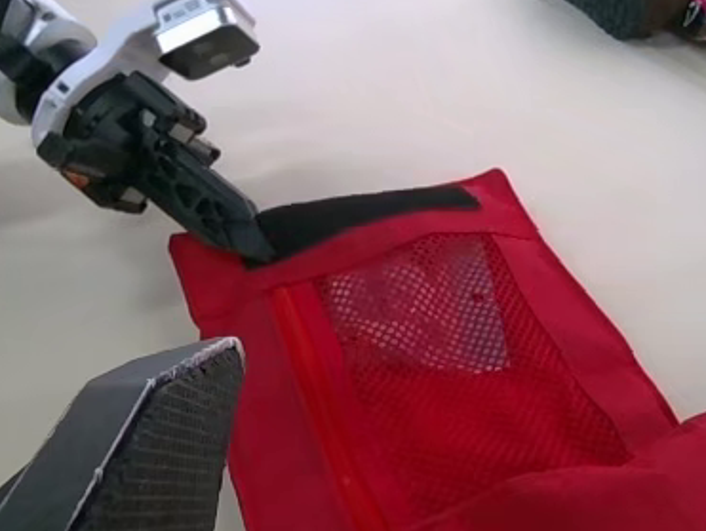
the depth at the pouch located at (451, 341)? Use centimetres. 32.9
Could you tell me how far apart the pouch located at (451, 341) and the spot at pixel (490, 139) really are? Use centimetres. 20.0
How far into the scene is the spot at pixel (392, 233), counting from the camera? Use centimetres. 37.6
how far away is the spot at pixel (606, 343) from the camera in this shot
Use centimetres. 33.3
